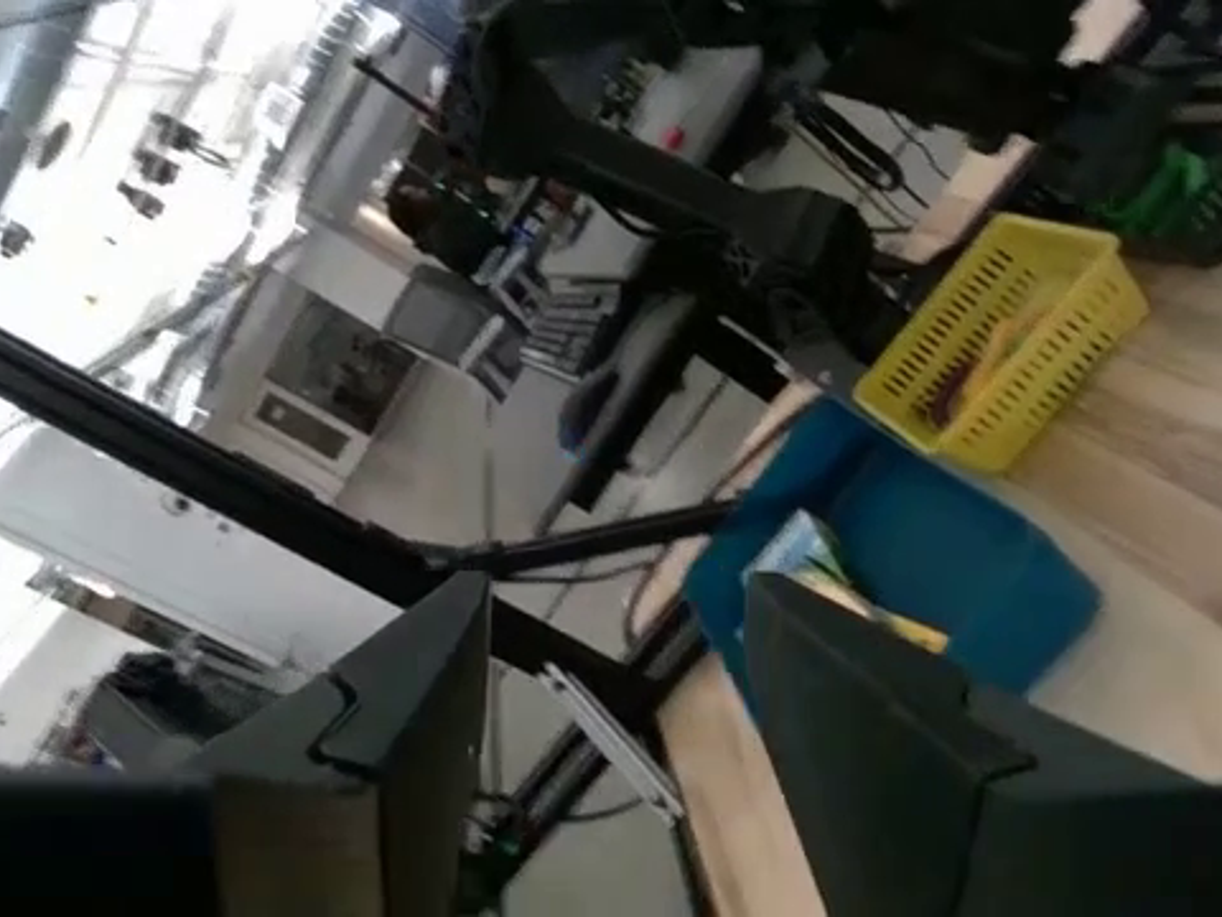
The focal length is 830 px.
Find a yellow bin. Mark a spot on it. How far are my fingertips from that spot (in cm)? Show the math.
Where the fingertips would meet: pixel (619, 604), depth ≈ 10.9 cm
Yellow bin: pixel (1039, 278), depth ≈ 55.4 cm
Ahead = object depth − fingertip depth = 55.4 − 10.9 = 44.5 cm
Right of the fingertips ≈ 32.8 cm
Down from the fingertips ≈ -14.4 cm
Straight-line distance = √(ahead² + right² + down²) = √(44.5² + 32.8² + (-14.4)²) = 57.1 cm
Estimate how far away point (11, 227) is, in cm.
357.3
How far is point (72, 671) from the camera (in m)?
4.388
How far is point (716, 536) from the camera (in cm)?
65.1
